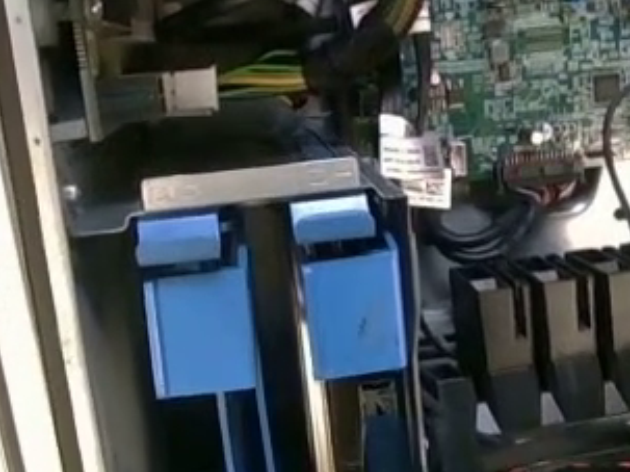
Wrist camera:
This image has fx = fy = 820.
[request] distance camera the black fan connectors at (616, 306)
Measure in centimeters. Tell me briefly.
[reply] Estimated at 25.0 centimetres.
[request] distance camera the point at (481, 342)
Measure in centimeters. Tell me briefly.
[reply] Estimated at 25.0 centimetres.
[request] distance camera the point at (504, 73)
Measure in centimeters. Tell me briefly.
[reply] Estimated at 30.6 centimetres.
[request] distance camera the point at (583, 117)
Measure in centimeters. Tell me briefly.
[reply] Estimated at 31.4 centimetres.
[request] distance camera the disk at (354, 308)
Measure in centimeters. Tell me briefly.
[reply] Estimated at 17.6 centimetres.
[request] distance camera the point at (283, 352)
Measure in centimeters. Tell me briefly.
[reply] Estimated at 19.5 centimetres.
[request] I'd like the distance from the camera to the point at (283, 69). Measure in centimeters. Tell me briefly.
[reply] I'd say 23.2 centimetres.
